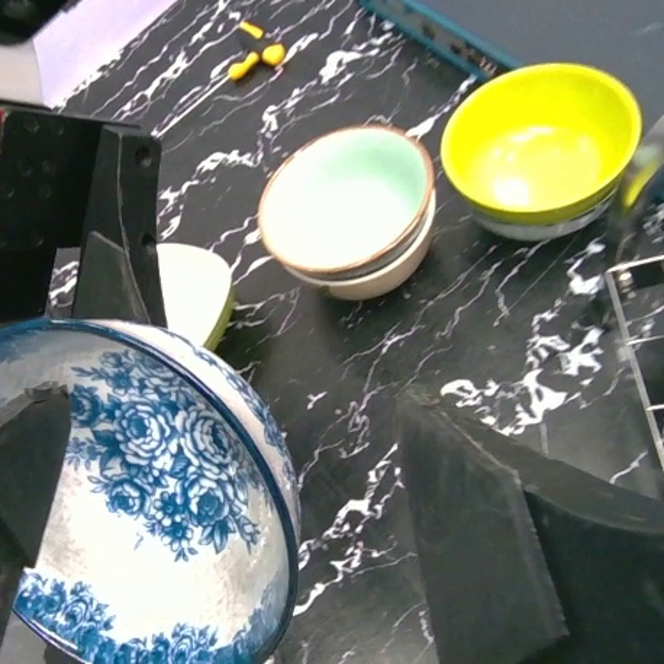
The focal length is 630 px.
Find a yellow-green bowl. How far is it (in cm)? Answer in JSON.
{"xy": [538, 142], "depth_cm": 42.7}
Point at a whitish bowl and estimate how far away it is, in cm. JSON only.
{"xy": [194, 290], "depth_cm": 47.4}
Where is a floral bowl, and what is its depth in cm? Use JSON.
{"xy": [139, 534], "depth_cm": 21.7}
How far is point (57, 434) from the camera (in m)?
0.141
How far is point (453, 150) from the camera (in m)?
0.412
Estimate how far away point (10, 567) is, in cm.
11.5
